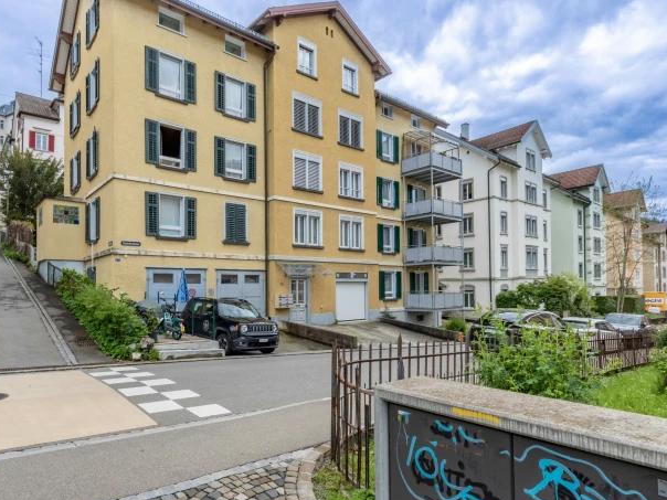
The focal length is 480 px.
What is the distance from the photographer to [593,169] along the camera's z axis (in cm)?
4696

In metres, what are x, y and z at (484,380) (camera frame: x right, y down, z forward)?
(1.61, 1.40, 5.29)

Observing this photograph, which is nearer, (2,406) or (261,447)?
(261,447)

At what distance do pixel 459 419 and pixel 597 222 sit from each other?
2048 inches

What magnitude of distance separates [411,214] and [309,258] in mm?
8668

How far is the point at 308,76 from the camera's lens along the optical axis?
952 inches

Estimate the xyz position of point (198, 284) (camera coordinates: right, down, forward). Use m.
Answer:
(-5.71, 1.43, 20.08)

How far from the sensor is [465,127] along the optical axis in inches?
1573

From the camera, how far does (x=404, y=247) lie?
96.9 feet

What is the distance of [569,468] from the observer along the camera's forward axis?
2408 millimetres

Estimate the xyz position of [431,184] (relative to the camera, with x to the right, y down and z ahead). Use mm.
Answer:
(6157, -4143, 30618)

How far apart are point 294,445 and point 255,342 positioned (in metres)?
9.14

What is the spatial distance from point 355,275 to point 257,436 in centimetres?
1962

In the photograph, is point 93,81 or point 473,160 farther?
point 473,160

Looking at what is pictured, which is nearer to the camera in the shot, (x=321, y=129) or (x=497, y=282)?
(x=321, y=129)

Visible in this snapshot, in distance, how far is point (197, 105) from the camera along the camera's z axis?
20.4 meters

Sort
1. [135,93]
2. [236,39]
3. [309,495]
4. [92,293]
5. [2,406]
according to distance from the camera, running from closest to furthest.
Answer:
[309,495] → [2,406] → [92,293] → [135,93] → [236,39]

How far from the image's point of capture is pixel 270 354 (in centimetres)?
1558

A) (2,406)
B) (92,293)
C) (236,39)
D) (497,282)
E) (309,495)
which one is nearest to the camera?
(309,495)

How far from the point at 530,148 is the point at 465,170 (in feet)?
19.1

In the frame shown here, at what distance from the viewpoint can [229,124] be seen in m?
21.5

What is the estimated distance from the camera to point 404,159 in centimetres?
2985

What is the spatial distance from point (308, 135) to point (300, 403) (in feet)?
58.1
